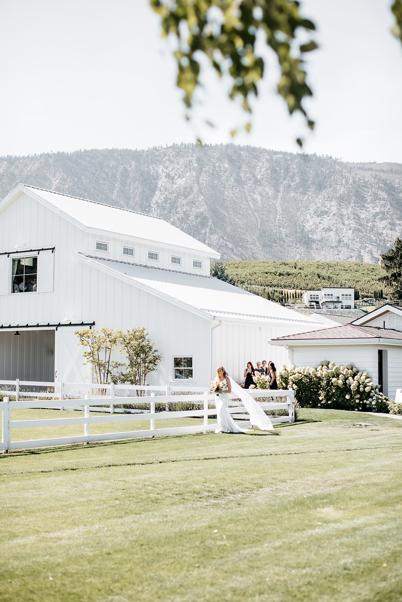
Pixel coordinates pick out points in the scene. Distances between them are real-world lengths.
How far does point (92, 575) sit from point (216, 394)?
11037mm

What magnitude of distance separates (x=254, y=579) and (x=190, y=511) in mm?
2380

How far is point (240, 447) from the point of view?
43.6ft

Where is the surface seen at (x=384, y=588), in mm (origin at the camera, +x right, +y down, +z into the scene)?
(1423, 2238, 5184)

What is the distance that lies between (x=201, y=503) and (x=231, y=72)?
575 cm

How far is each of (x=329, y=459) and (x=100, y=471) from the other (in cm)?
389

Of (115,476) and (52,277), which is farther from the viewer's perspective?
(52,277)

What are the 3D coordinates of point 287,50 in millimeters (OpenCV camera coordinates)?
(449, -1300, 3453)

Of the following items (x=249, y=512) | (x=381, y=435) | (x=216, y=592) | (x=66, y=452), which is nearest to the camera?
(x=216, y=592)

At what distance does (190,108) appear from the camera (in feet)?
12.5

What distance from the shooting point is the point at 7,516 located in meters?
7.54

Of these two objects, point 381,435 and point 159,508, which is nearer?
point 159,508

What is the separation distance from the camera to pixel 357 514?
24.2ft

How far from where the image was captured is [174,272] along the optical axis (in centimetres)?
3272

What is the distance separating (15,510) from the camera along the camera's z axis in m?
7.83

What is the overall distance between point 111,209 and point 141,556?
98.5ft

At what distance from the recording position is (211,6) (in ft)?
11.5

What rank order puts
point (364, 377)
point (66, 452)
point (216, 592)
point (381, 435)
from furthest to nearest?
point (364, 377)
point (381, 435)
point (66, 452)
point (216, 592)

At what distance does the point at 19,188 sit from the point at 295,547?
87.3 feet

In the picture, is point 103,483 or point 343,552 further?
point 103,483

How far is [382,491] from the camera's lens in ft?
28.3

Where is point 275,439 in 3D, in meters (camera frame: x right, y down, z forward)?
(1.63, 3.05, 14.69)

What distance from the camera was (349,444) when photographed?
13633 mm
